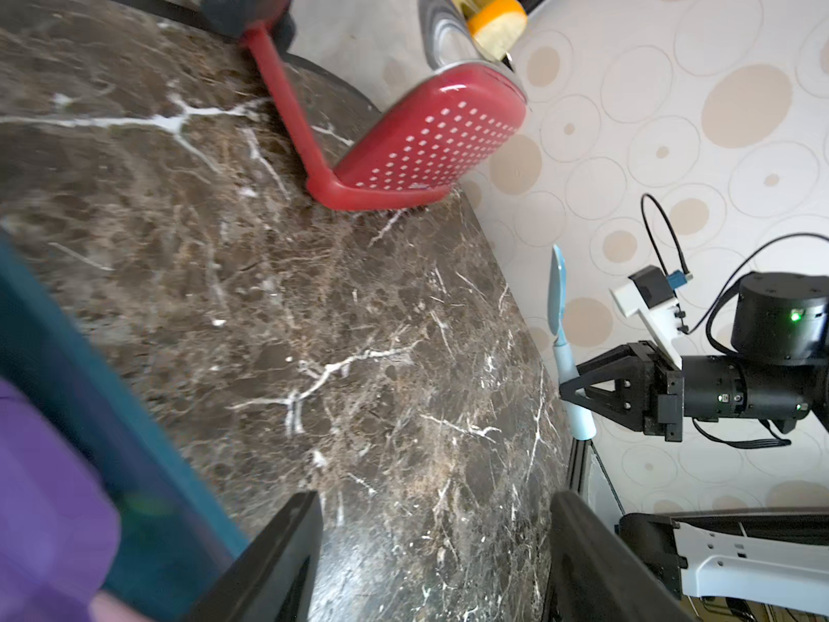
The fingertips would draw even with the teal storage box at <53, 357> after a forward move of 0.051 m.
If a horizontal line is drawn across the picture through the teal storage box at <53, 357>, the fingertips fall below it.
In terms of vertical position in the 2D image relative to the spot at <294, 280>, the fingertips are further down.
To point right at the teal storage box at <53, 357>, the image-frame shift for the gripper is up.
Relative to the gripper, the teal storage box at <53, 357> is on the left.
